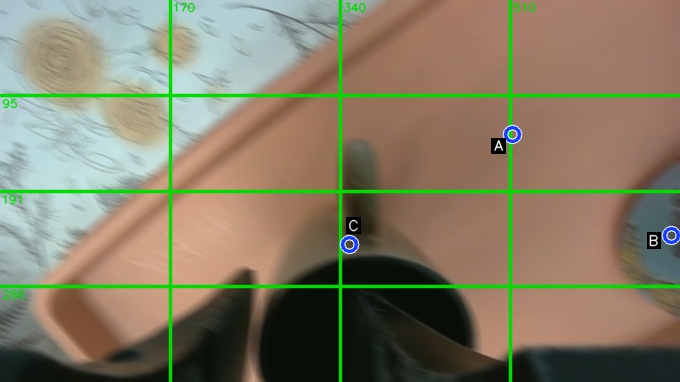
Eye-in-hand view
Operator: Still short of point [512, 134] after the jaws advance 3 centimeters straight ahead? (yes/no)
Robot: Yes
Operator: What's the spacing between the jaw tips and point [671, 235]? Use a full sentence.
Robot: The gap between the jaw tips and point [671, 235] is about 16.2 centimeters.
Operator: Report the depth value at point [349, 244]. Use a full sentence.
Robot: Relative to the camera, point [349, 244] sits at a depth of 13.3 centimeters.
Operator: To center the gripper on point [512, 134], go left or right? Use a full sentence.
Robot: From the hand's current position, point [512, 134] is to the right.
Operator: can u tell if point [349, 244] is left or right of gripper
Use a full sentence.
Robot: To bring the tool in line with point [349, 244], nudge it right.
